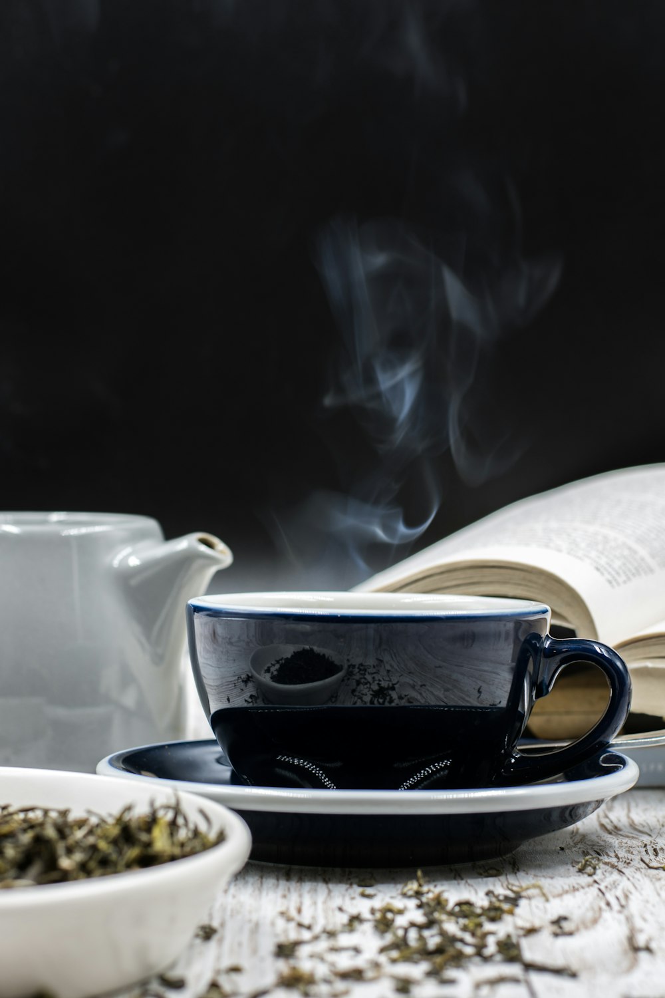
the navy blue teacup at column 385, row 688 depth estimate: 41.7cm
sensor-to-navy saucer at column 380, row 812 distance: 39.8cm
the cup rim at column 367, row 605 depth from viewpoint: 48.8cm
